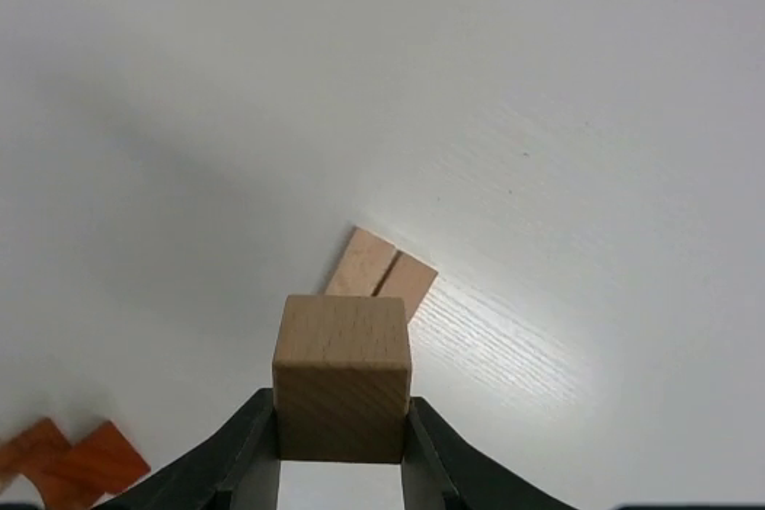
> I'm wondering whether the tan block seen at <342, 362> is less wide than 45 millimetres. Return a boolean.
True
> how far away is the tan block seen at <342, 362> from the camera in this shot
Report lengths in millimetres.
The depth is 120 millimetres.
